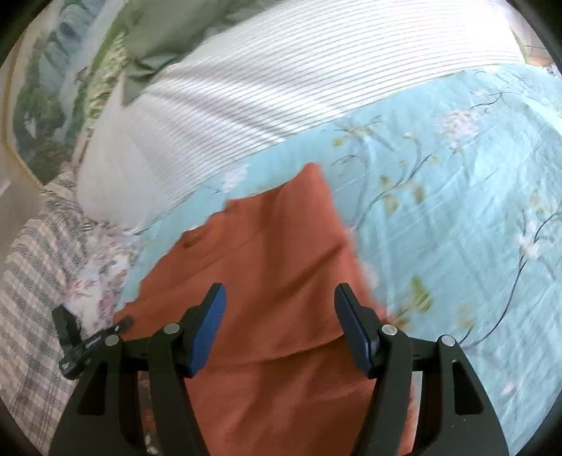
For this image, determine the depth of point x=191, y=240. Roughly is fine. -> It's about 37 centimeters away.
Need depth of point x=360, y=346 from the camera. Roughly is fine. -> Close to 7 centimeters.
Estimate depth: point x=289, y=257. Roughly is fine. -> Point x=289, y=257 sits about 22 centimeters away.
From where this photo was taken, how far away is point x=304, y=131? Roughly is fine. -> It's about 34 centimeters away.
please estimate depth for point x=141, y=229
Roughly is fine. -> Close to 59 centimeters.
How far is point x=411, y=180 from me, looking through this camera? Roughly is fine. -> Somewhere near 18 centimeters.
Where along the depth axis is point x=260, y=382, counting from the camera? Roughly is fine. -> Estimated at 17 centimeters.
